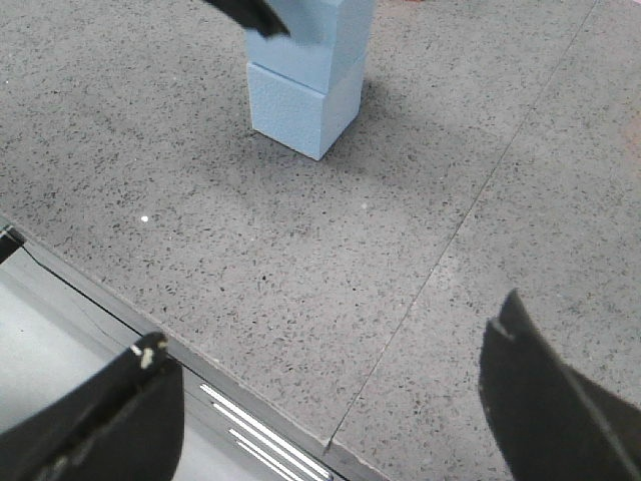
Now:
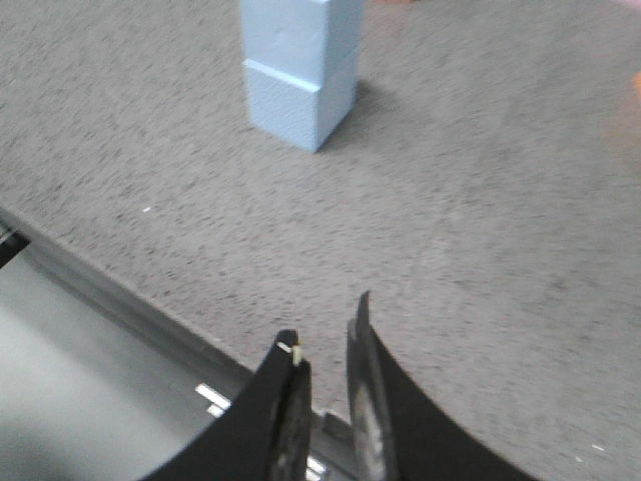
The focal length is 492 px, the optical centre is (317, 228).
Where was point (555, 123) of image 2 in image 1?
[570, 133]
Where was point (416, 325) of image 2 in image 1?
[423, 347]
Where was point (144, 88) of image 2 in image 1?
[143, 90]
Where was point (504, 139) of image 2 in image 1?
[517, 149]
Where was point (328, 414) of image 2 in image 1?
[330, 444]
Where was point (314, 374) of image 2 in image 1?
[317, 400]
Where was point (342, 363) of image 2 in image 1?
[346, 389]
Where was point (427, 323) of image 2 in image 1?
[435, 345]
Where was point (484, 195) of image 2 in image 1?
[495, 209]
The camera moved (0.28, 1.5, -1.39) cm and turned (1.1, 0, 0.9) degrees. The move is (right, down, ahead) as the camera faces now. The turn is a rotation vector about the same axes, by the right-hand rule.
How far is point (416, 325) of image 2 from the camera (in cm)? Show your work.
Match in image 1: (423, 347)
Lens distortion: small
Without the rotation = (423, 347) rotated by (-1.1, 0, -0.9) degrees = (425, 355)
Parallax in y = 355 − 325 = 30 px
Pixels from centre = 355 − 228 = 127 px
Depth = (focal length × move down − pixels from centre × move ahead) / parallax = (492 × 1.5 − 127 × (-1.39)) / 30 = (738 − (-176.53)) / 30 = 914.53 / 30 = 30.5 cm
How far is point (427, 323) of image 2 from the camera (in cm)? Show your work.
Match in image 1: (435, 345)
Lens distortion: small
Without the rotation = (435, 345) rotated by (-1.1, 0, -0.9) degrees = (437, 353)
Parallax in y = 353 − 323 = 30 px
Pixels from centre = 353 − 228 = 125 px
Depth = (focal length × move down − pixels from centre × move ahead) / parallax = (492 × 1.5 − 125 × (-1.39)) / 30 = (738 − (-173.75)) / 30 = 911.75 / 30 = 30.4 cm
